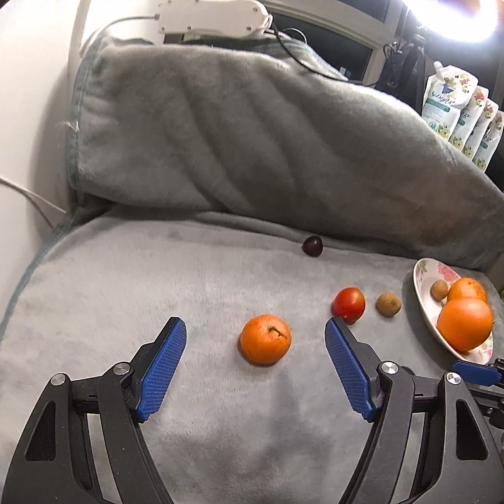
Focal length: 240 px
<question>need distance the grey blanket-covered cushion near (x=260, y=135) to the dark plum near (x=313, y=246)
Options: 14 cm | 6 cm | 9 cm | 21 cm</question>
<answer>14 cm</answer>
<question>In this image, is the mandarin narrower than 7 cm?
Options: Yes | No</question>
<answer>Yes</answer>
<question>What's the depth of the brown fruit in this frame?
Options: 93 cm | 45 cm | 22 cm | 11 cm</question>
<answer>22 cm</answer>
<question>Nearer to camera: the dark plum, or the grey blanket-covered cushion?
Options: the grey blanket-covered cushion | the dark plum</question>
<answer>the grey blanket-covered cushion</answer>
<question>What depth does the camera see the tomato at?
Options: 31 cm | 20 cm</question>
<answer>20 cm</answer>
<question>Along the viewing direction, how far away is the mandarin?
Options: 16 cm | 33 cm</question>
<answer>16 cm</answer>
